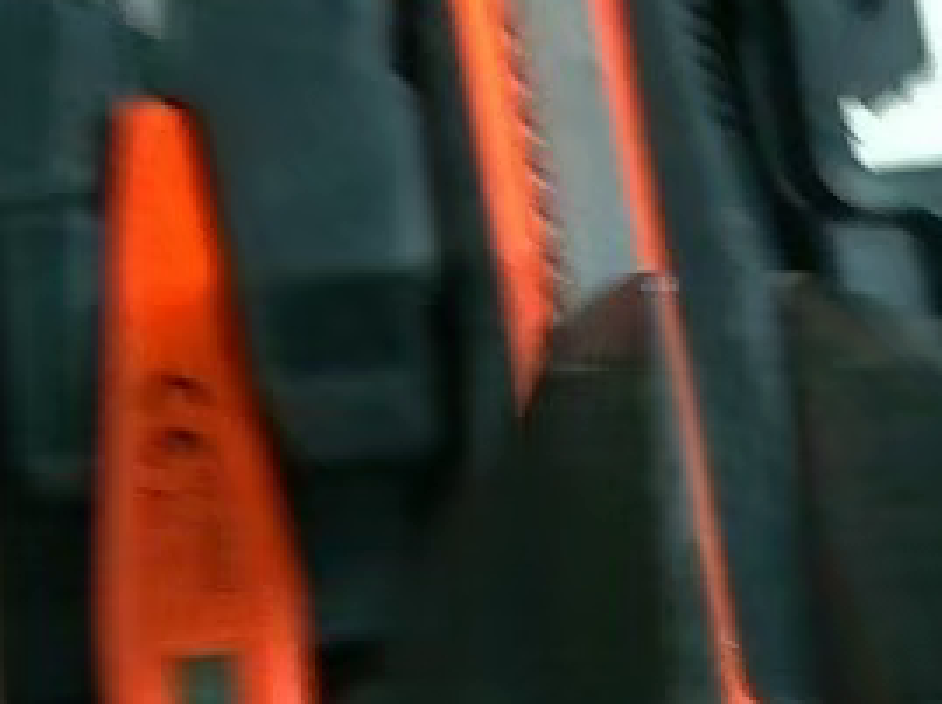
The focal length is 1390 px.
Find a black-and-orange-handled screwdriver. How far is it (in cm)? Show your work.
Location: (201, 579)
Endpoints: (95, 596), (301, 581)
Apparent size = √((301 - 95)² + (596 - 581)²) = 207 px
Real size ≈ 1.9 cm
Depth = focal length · real size / apparent size = 1390 · 1.9 / 207 = 12.8 cm
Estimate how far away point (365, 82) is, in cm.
14.1
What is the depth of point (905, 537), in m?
0.07
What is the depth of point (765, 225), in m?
0.14
